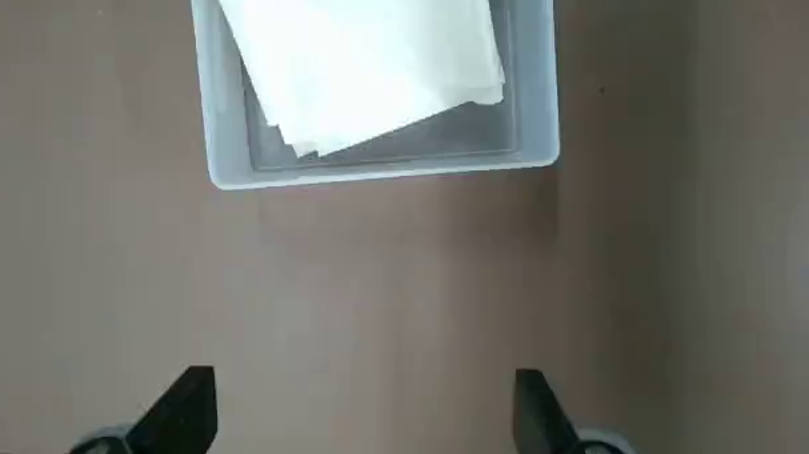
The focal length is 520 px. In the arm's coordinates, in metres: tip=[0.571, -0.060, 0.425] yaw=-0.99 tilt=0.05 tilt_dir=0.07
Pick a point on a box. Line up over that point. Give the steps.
Box: pixel (367, 172)
Spot straight below the gripper: (385, 223)
Offset right in the picture ≈ -0.016 m
Offset up in the picture ≈ 0.058 m
Picture right, in the arm's axes = (cos(yaw), sin(yaw)) = (cos(-0.99), sin(-0.99)) = (0.549, -0.836)
Picture up, in the arm's axes = (-sin(yaw), cos(yaw)) = (0.836, 0.549)
Move = offset right * picture right + offset up * picture up = -0.016 * (0.549, -0.836) + 0.058 * (0.836, 0.549) = (0.040, 0.045) m
New position = tip + move = (0.571, -0.060) + (0.040, 0.045) = (0.611, -0.015) m
Distance to move = sqrt(0.040^2 + 0.045^2) = 0.060 m
Lined up before the move (within 0.02 m)? 0.060 >= 0.02, so no
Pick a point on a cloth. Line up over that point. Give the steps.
Cloth: pixel (361, 21)
Spot straight below the gripper: (385, 223)
Offset right in the picture ≈ -0.020 m
Offset up in the picture ≈ 0.197 m
Picture right, in the arm's axes = (cos(yaw), sin(yaw)) = (cos(-0.99), sin(-0.99)) = (0.549, -0.836)
Picture up, in the arm's axes = (-sin(yaw), cos(yaw)) = (0.836, 0.549)
Move = offset right * picture right + offset up * picture up = -0.020 * (0.549, -0.836) + 0.197 * (0.836, 0.549) = (0.154, 0.125) m
New position = tip + move = (0.571, -0.060) + (0.154, 0.125) = (0.725, 0.065) m
Distance to move = sqrt(0.154^2 + 0.125^2) = 0.198 m
Lined up before the move (within 0.02 m)? 0.198 >= 0.02, so no
